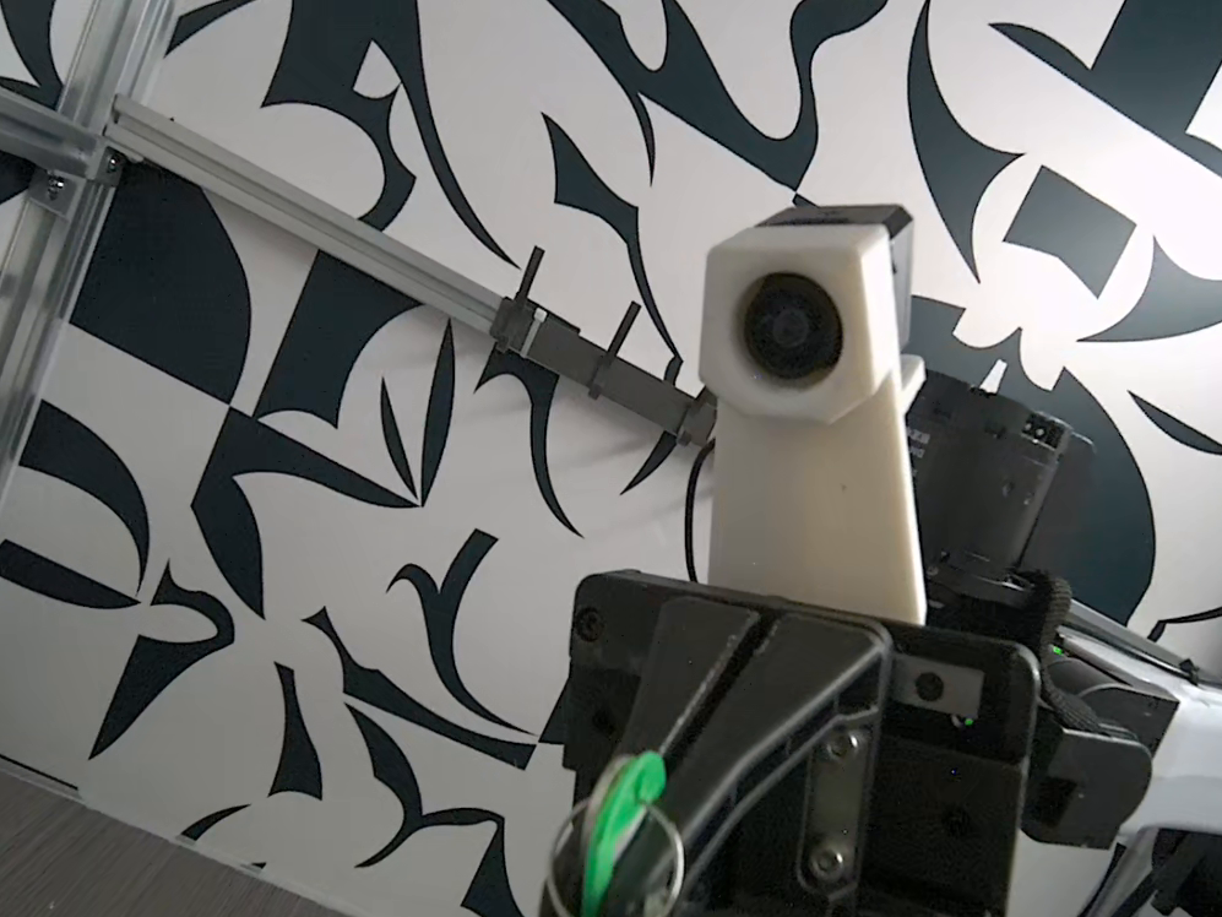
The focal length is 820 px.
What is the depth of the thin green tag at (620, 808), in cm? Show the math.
True size ≈ 2.1 cm
Edge pixels: (581, 892), (649, 749)
Apparent size = √((649 − 581)² + (892 − 749)²) = 158 px
Distance from the camera = focal length × true size ÷ apparent size = 820 × 2.1 ÷ 158 = 10.9 cm
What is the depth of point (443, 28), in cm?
60.6
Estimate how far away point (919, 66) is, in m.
0.631
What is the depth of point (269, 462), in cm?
65.0
